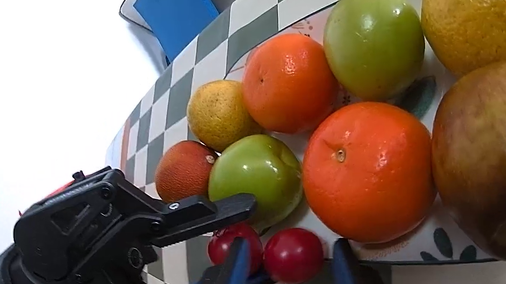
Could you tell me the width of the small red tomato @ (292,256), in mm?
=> 32 millimeters.
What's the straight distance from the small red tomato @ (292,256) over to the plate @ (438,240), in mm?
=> 70 millimeters.
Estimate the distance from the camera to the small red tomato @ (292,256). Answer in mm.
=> 128 millimeters.
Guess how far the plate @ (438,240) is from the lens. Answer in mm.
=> 99 millimeters.
